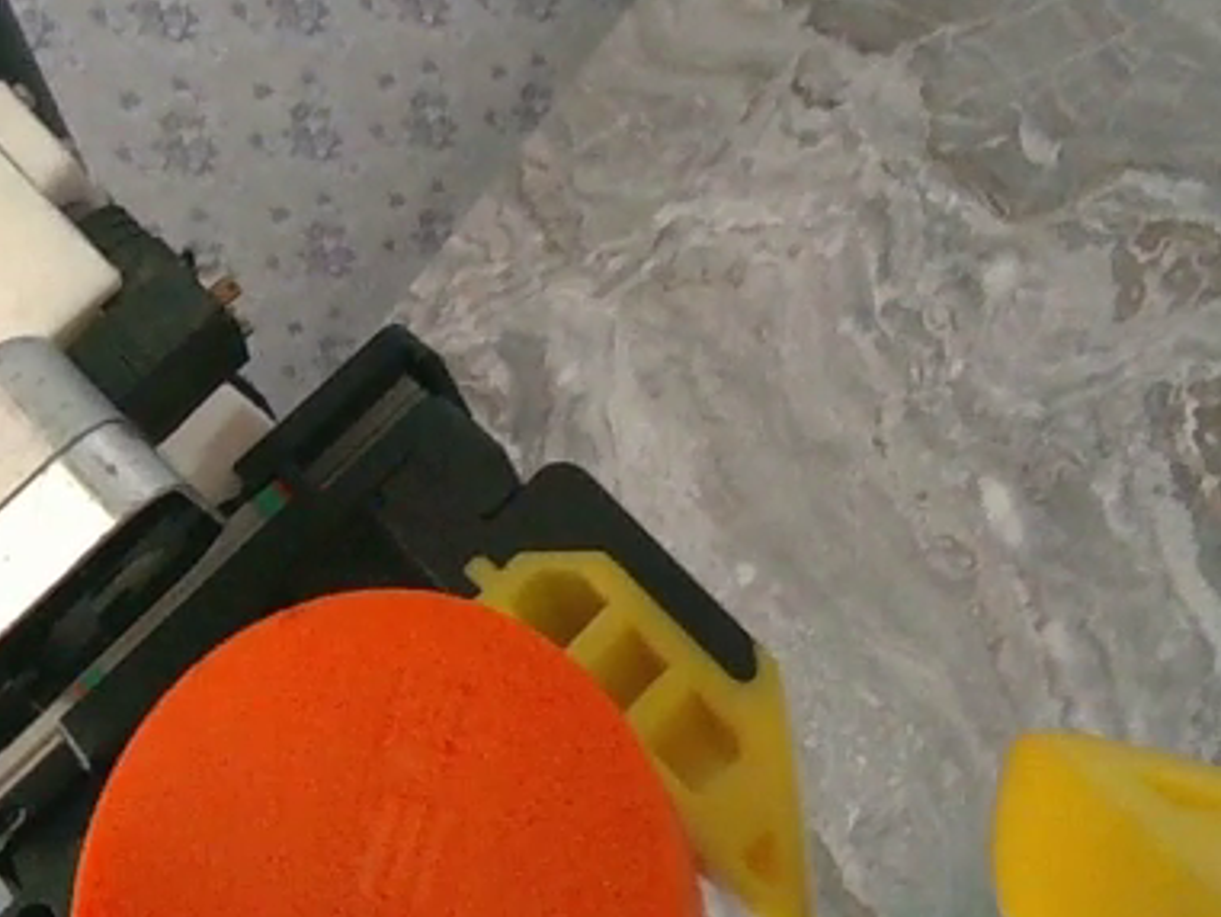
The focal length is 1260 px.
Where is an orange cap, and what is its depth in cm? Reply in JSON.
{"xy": [389, 860], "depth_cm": 9.8}
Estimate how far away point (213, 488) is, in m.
0.181
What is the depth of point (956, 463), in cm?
51.4
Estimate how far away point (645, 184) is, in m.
0.735
